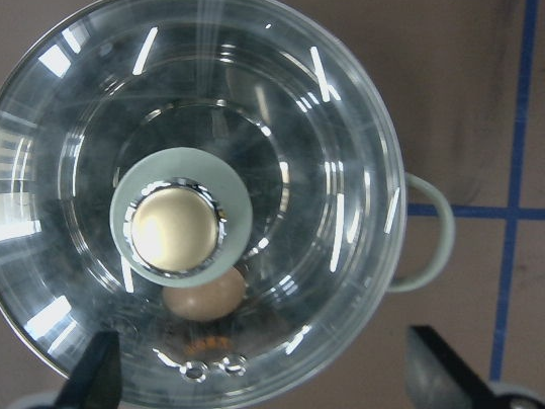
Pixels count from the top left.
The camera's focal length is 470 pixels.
Query: what's the forward distance to the tan egg from the fingertips along the gripper's pointing direction
Result: 158 mm.
Query: lateral offset of the tan egg from the end effector's fingertips.
Result: Left by 26 mm.
